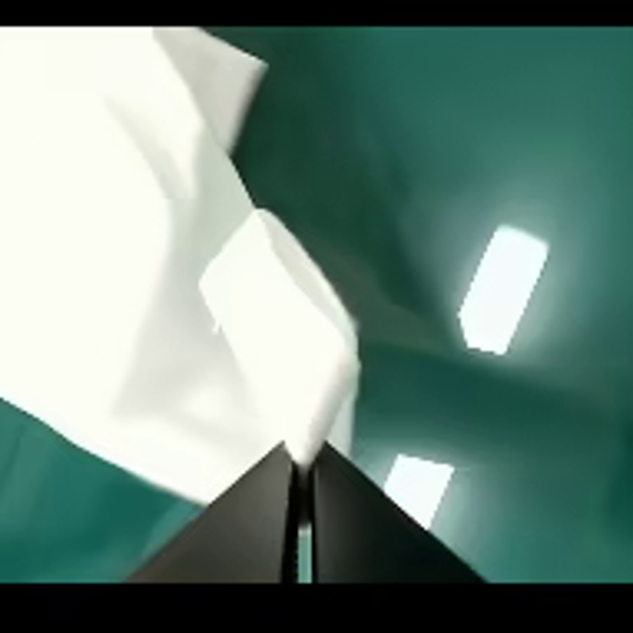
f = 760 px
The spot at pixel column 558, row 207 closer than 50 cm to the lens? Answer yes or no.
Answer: yes
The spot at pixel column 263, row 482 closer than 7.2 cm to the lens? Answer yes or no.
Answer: no
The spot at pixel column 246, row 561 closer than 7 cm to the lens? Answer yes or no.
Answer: no
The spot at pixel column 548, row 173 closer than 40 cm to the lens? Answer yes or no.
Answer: yes
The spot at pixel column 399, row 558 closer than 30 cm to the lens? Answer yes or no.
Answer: yes
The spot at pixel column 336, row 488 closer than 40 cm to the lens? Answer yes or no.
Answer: yes
